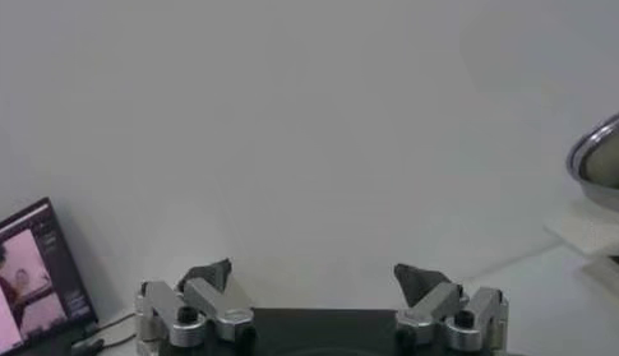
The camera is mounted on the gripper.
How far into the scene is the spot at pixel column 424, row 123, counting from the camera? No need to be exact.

In camera coordinates, the spot at pixel column 424, row 123 has a depth of 0.68 m.

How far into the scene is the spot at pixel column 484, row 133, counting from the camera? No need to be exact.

In camera coordinates, the spot at pixel column 484, row 133 has a depth of 0.67 m.

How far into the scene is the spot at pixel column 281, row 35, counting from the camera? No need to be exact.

In camera coordinates, the spot at pixel column 281, row 35 has a depth of 0.68 m.

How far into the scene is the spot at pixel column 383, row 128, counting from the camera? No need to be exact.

In camera coordinates, the spot at pixel column 383, row 128 has a depth of 0.69 m.

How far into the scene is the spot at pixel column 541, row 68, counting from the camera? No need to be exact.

In camera coordinates, the spot at pixel column 541, row 68 has a depth of 0.64 m.

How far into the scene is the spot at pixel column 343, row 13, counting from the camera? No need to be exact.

In camera coordinates, the spot at pixel column 343, row 13 has a depth of 0.66 m.

